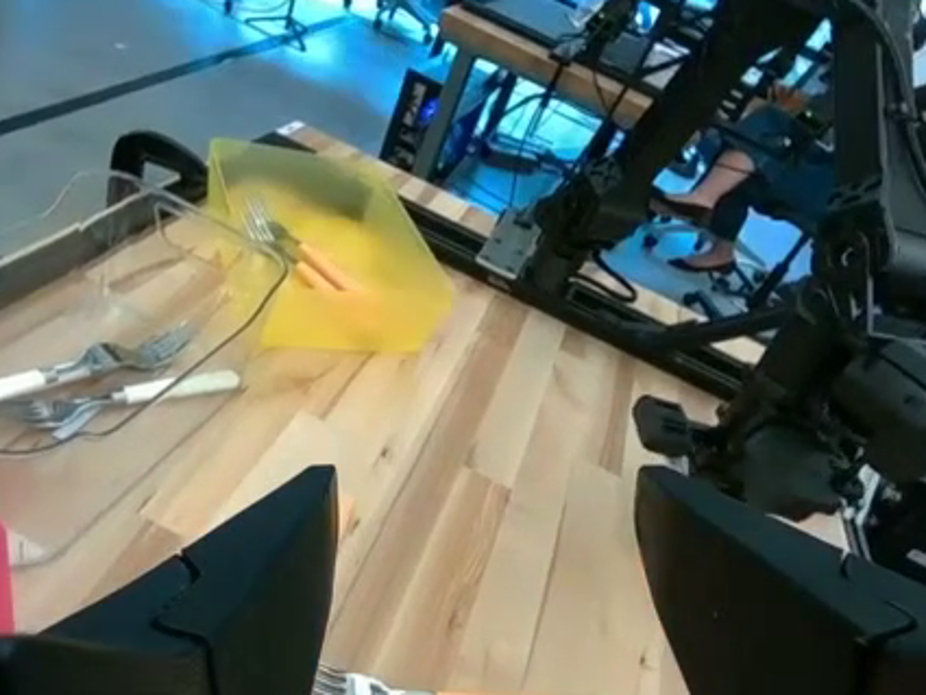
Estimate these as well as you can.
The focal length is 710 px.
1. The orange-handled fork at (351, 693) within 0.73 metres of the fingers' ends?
Yes.
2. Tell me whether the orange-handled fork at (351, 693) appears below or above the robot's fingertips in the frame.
Below.
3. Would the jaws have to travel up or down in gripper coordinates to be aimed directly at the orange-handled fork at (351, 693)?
Down.
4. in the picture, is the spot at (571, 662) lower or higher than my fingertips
Lower.
